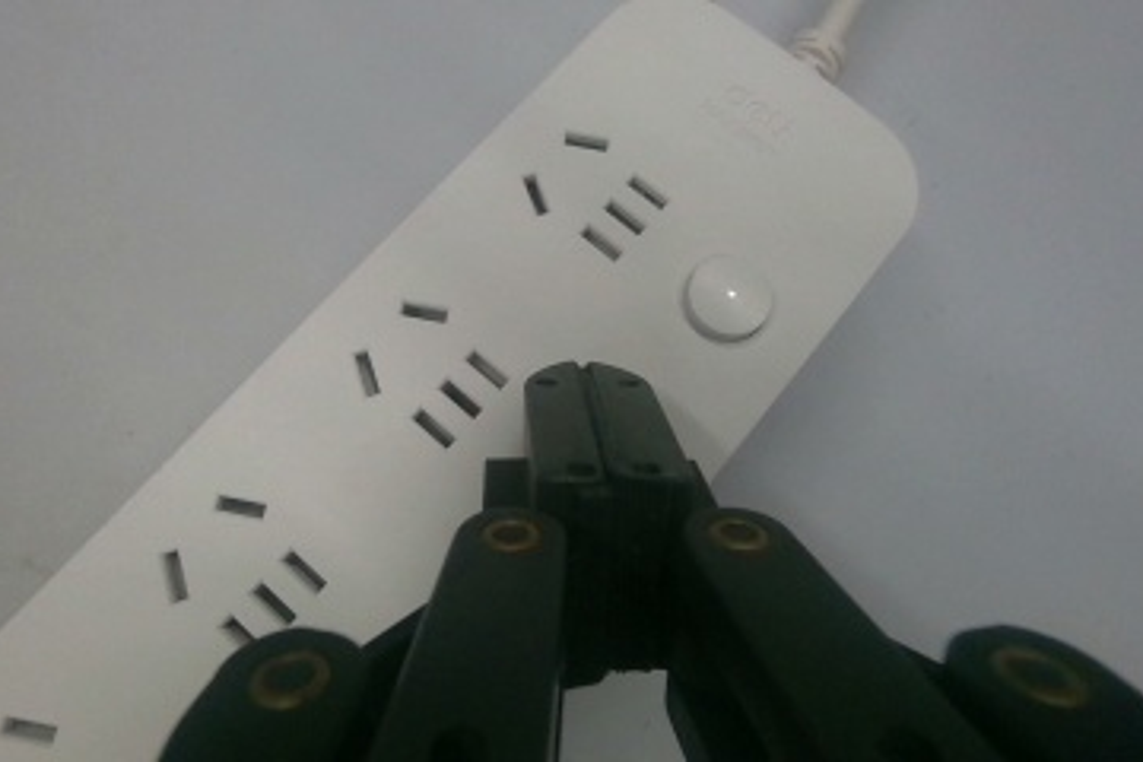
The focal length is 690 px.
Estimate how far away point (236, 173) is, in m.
0.154
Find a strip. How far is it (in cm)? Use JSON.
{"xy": [357, 430], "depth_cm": 11.0}
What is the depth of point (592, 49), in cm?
12.6
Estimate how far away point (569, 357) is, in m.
0.113
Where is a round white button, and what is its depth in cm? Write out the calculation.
Pixel: (728, 300)
Endpoints: (694, 270), (755, 331)
Apparent size = sqrt((755 - 694)**2 + (331 - 270)**2) = 86 px
True size ~ 1.4 cm
Distance from the camera = focal length * true size / apparent size = 690 * 1.4 / 86 = 11.2 cm
